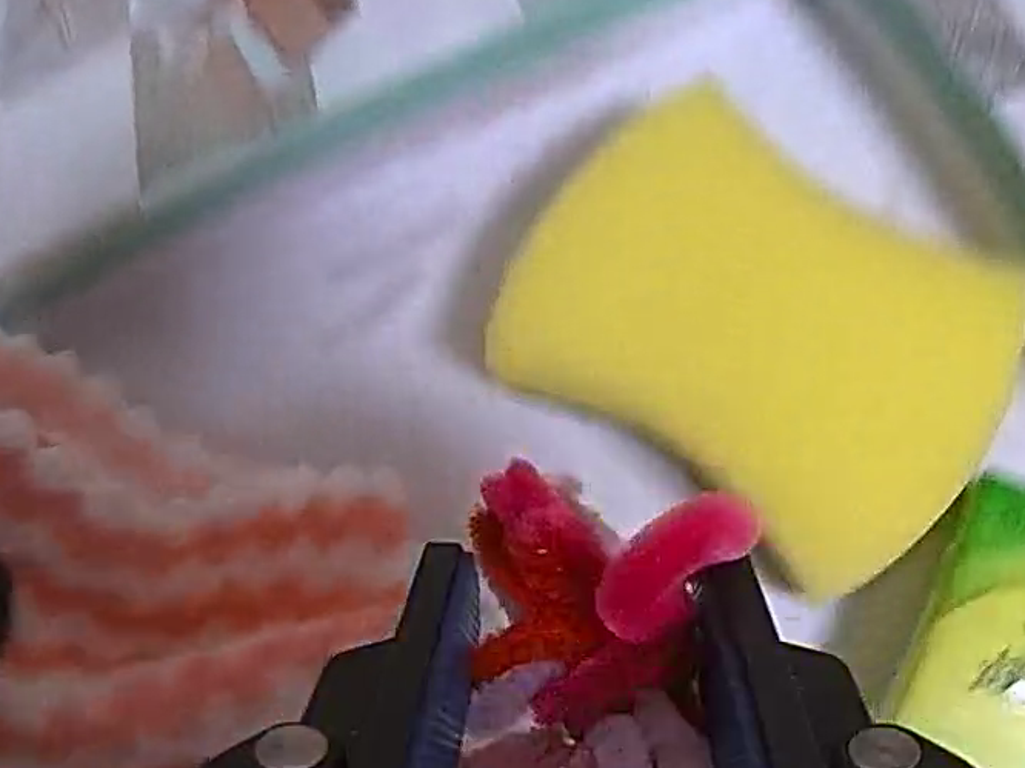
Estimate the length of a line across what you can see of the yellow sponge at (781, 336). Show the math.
True size ≈ 9.9 cm
Opposite edges: (563, 186), (975, 470)
Size in the image = √((975 − 563)² + (470 − 186)²) = 500 px
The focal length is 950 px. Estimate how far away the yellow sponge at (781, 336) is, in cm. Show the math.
Distance = focal length × true size ÷ size in the image = 950 × 9.9 ÷ 500 = 18.8 cm
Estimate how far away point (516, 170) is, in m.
0.23
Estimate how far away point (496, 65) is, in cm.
22.1
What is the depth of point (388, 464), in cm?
21.3
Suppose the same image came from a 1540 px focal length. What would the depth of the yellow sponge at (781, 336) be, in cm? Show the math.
Distance = focal length × true size ÷ size in the image = 1540 × 9.9 ÷ 500 = 30.5 cm
